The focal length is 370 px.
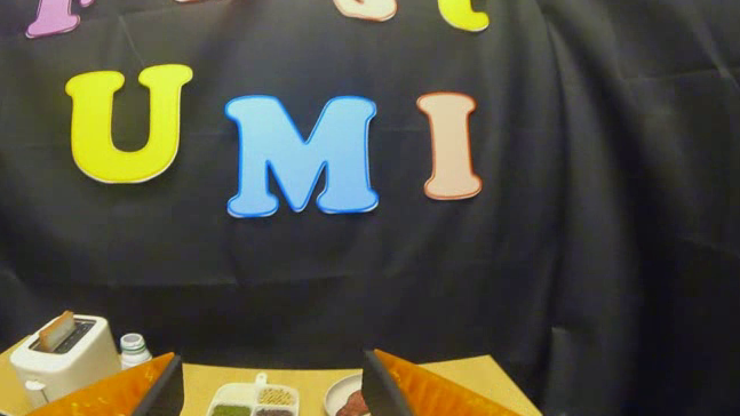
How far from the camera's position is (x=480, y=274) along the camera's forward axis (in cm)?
97.0

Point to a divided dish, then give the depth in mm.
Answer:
(254, 410), 537 mm

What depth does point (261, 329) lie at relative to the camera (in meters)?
0.817

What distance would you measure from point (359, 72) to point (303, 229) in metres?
0.439

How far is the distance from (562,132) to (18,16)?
1.548 metres

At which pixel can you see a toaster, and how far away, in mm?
(64, 357), 376 mm

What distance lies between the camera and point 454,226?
93.5 cm

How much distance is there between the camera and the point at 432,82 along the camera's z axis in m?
0.888

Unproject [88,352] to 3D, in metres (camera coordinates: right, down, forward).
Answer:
(-0.431, 0.273, 0.429)

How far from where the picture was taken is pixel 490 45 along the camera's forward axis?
3.039 feet

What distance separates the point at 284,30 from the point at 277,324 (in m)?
0.798

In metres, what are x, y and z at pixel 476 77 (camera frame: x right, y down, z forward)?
(0.301, -0.392, 0.921)

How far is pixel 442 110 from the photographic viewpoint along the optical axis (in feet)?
2.939

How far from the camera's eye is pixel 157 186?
0.715 meters

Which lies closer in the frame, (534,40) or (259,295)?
(259,295)

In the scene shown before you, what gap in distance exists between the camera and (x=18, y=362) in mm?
319

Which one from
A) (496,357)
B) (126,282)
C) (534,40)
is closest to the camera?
(126,282)

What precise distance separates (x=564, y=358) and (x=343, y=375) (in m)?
0.667

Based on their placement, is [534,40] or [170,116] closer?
[170,116]

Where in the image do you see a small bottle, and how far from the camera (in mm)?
[133, 349], 436 mm
